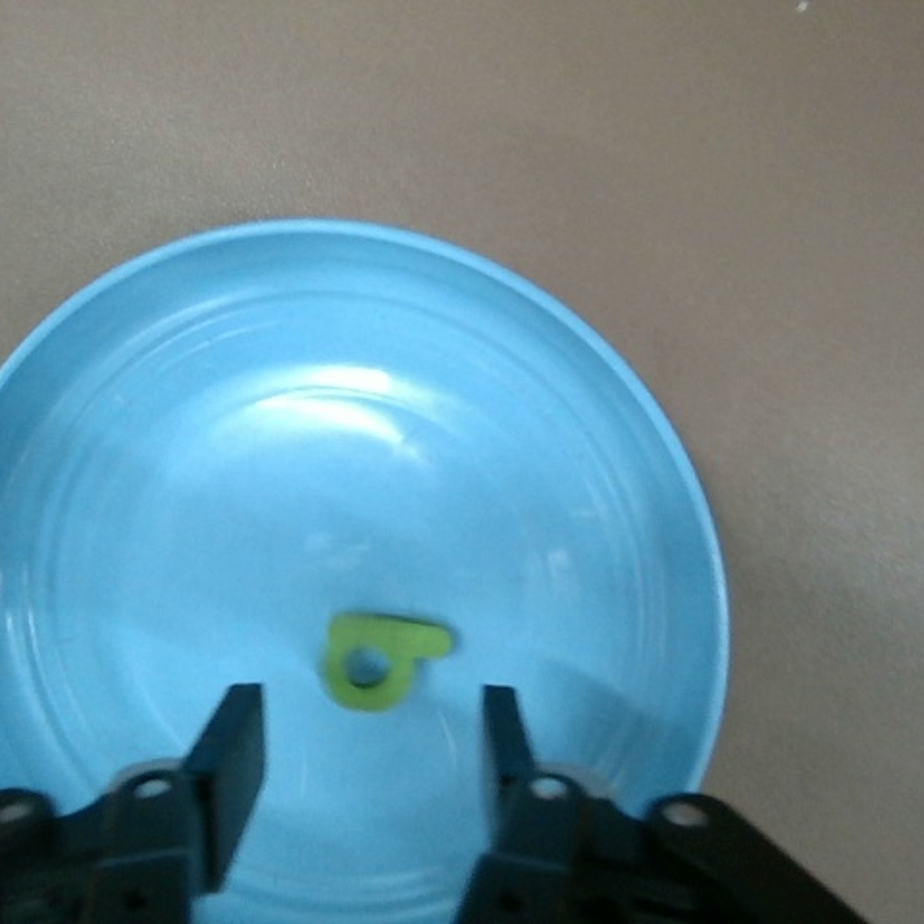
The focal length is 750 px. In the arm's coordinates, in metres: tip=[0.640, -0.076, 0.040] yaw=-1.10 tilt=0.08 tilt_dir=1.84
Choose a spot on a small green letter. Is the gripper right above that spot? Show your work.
Small green letter: at (378, 661)
Spot straight below the gripper: (386, 697)
Error right in the picture ~ -0.002 m
Error up in the picture ~ 0.009 m
Picture right, in the arm's axes = (cos(yaw), sin(yaw)) = (cos(-1.10), sin(-1.10)) = (0.454, -0.891)
Picture up, in the arm's axes = (-sin(yaw), cos(yaw)) = (0.891, 0.454)
Move = error right * picture right + error up * picture up = -0.002 * (0.454, -0.891) + 0.009 * (0.891, 0.454) = (0.007, 0.006) m
New position = tip + move = (0.640, -0.076) + (0.007, 0.006) = (0.647, -0.070) m
Distance to move = sqrt(0.007**2 + 0.006**2) = 0.009 m
Lined up (within 0.02 m)? 0.009 < 0.02, so yes
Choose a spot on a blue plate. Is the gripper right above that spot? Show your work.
Blue plate: at (85, 541)
Spot straight below the gripper: (386, 697)
Error right in the picture ~ -0.080 m
Error up in the picture ~ 0.042 m
Picture right, in the arm's axes = (cos(yaw), sin(yaw)) = (cos(-1.10), sin(-1.10)) = (0.454, -0.891)
Picture up, in the arm's axes = (-sin(yaw), cos(yaw)) = (0.891, 0.454)
Move = error right * picture right + error up * picture up = -0.080 * (0.454, -0.891) + 0.042 * (0.891, 0.454) = (0.001, 0.090) m
New position = tip + move = (0.640, -0.076) + (0.001, 0.090) = (0.641, 0.014) m
Distance to move = sqrt(0.001**2 + 0.090**2) = 0.090 m
Lined up (within 0.02 m)? 0.090 >= 0.02, so no
